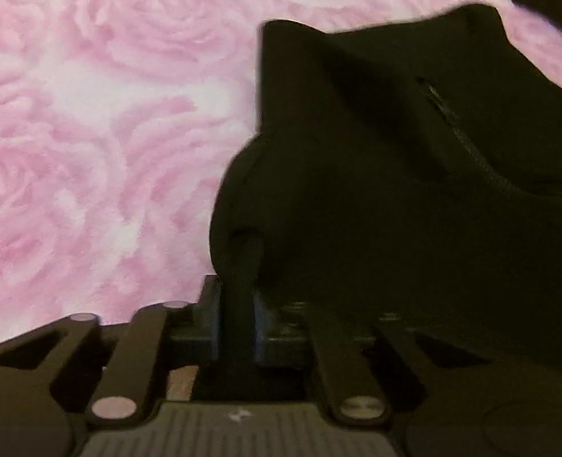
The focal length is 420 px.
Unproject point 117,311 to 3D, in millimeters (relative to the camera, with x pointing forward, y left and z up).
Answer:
(154, 62, -33)

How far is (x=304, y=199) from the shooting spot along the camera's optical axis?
0.172 metres

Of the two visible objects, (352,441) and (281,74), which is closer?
(352,441)

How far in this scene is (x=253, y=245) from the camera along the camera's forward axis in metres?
0.153

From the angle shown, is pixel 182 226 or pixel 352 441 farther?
pixel 182 226

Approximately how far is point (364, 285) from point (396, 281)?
0.049 feet

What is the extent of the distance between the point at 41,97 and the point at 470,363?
200mm

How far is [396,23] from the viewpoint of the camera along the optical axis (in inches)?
9.43

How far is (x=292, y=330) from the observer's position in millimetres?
103

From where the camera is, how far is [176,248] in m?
0.168

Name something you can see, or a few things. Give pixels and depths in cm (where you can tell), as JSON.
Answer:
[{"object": "rose-patterned pink bedspread", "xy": [31, 94], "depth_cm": 17.2}, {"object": "black zip garment", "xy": [446, 185]}]

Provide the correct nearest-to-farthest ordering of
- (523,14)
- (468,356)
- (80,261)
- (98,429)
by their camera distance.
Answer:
1. (98,429)
2. (468,356)
3. (80,261)
4. (523,14)

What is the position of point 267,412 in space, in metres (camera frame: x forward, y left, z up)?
(0.064, 0.002, -0.029)

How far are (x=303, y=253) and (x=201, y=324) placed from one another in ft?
0.235

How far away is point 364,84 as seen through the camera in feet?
0.663

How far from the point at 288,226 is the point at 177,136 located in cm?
6.6

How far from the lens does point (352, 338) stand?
9.1 centimetres

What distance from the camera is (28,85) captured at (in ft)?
0.569
